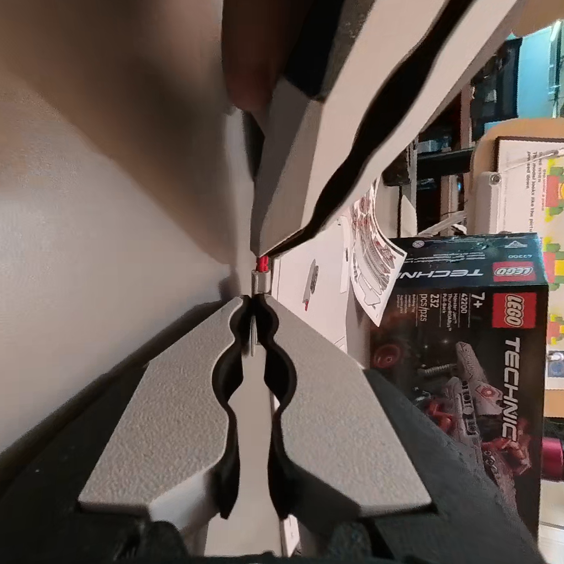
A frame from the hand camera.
camera to the spot at pixel <190, 63> distance pls
A) 0.136m
B) 0.258m
A) 0.136m

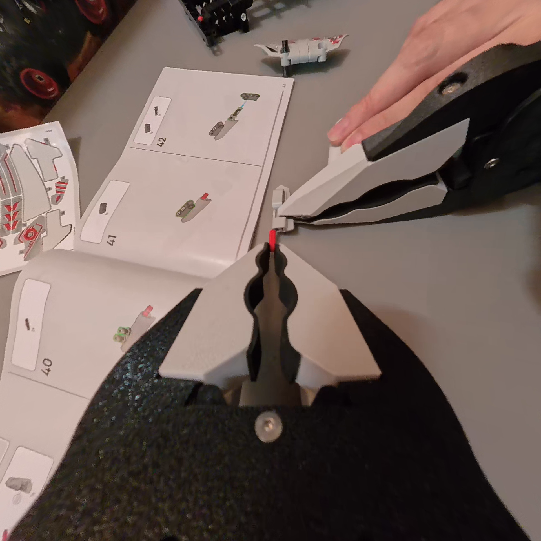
camera to the spot at pixel <323, 63> distance pls
A) 0.610m
B) 0.211m
C) 0.359m
B) 0.211m

